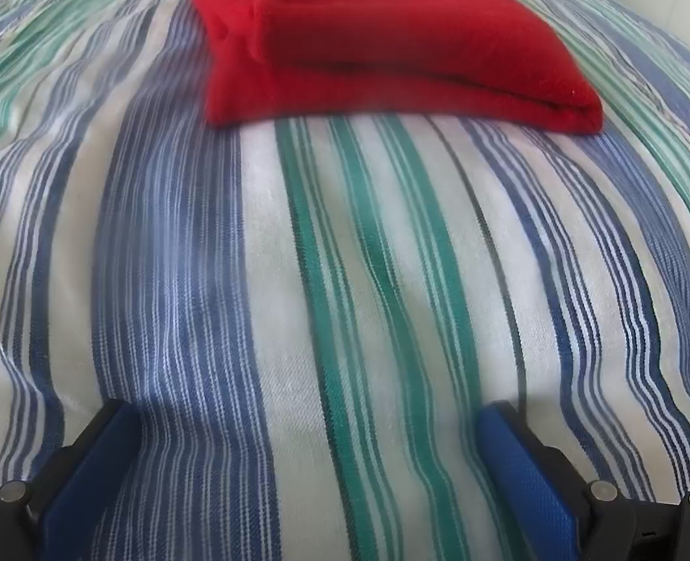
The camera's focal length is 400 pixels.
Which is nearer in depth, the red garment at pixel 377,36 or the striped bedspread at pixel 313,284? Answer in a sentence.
Weighing the red garment at pixel 377,36 against the striped bedspread at pixel 313,284 for camera distance, the nearer is the striped bedspread.

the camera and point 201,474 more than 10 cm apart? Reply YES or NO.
NO.

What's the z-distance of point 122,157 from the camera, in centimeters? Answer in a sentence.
Measured from the camera, point 122,157 is 12.8 cm away.

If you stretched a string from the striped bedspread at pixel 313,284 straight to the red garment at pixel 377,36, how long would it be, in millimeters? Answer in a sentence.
In the real scene, the striped bedspread at pixel 313,284 and the red garment at pixel 377,36 are separated by 105 mm, point to point.

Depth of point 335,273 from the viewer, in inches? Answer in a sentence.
In camera coordinates, point 335,273 has a depth of 4.3 in.

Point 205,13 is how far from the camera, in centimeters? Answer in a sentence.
The distance between the lens and point 205,13 is 19.6 cm.

